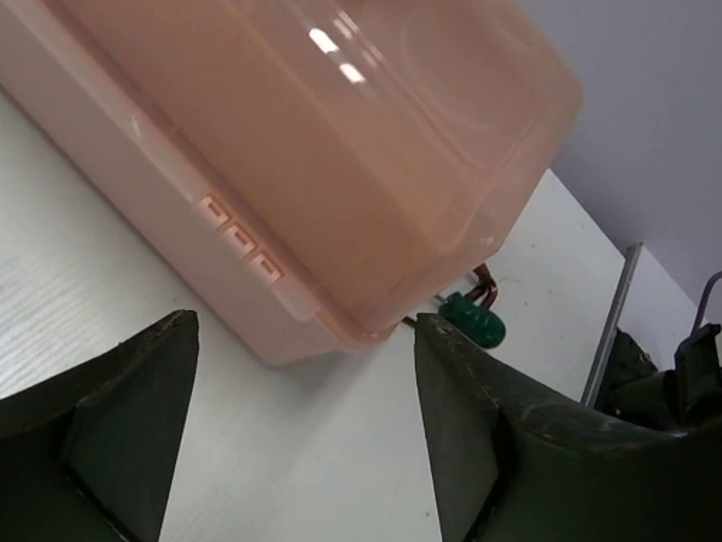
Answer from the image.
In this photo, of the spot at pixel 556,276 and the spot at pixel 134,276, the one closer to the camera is the spot at pixel 134,276.
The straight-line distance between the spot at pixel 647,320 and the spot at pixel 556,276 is 16.8 cm.
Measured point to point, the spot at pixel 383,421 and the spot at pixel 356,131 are 26.1 cm apart.
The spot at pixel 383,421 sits 43.1 cm from the camera.
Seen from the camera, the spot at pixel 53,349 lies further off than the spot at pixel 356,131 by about 7.4 cm.
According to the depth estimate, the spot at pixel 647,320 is 72.7 cm from the camera.
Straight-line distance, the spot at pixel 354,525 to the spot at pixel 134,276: 22.4 cm.
